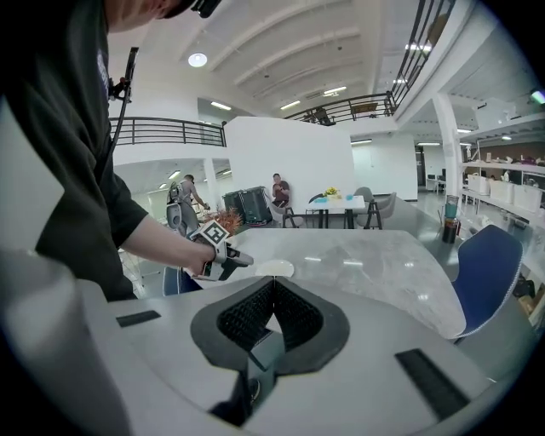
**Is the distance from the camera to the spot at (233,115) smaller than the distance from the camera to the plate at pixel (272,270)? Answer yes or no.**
no

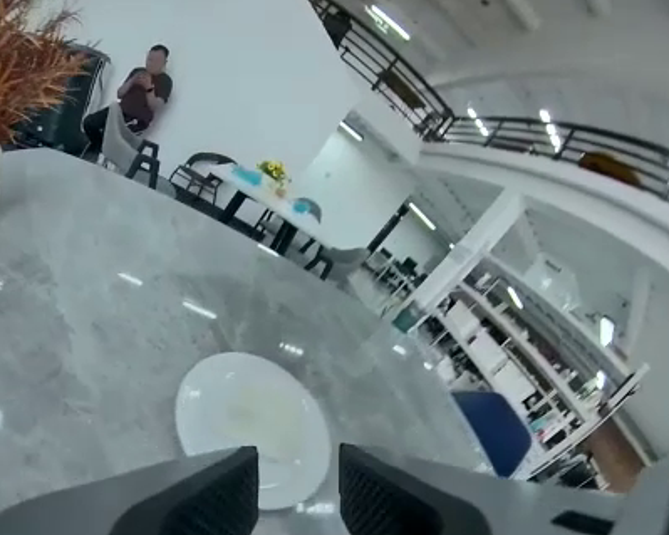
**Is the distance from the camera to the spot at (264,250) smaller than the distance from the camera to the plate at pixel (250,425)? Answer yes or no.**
no

